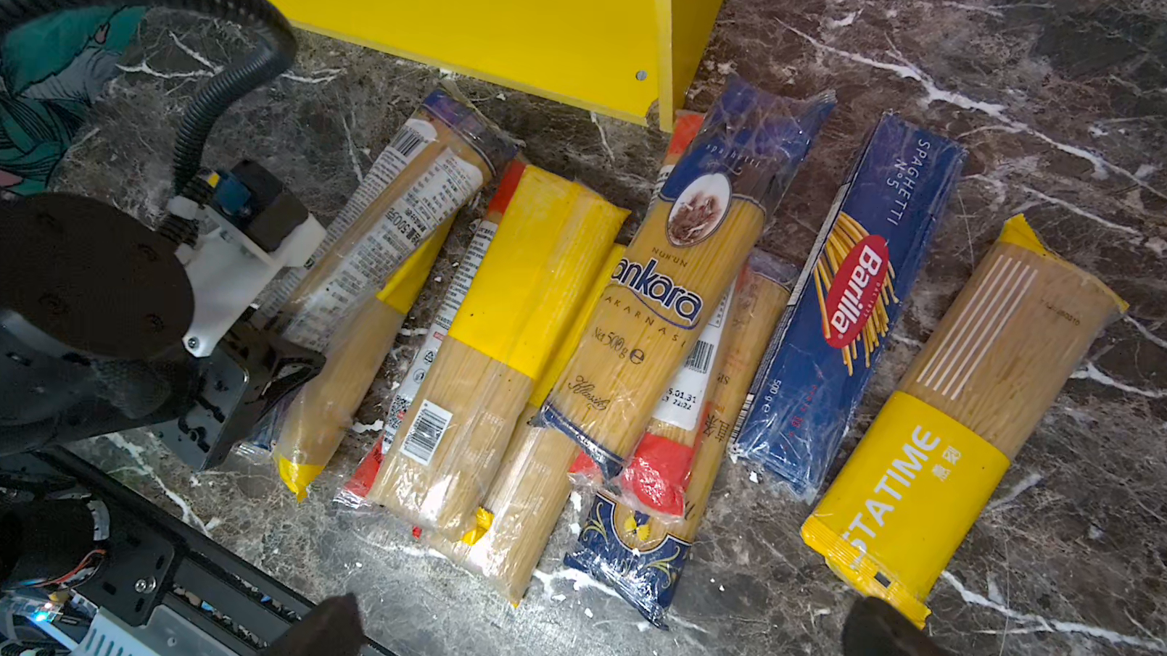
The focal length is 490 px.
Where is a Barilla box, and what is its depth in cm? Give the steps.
Location: (863, 264)
Edge pixels: (770, 476), (922, 130)
Apparent size = √((922 − 770)² + (476 − 130)²) = 378 px
True size ≈ 26.5 cm
Distance = focal length × true size ÷ apparent size = 490 × 26.5 ÷ 378 = 34.4 cm
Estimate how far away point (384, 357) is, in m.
0.419
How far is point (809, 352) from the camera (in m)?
0.338
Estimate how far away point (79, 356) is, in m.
0.160
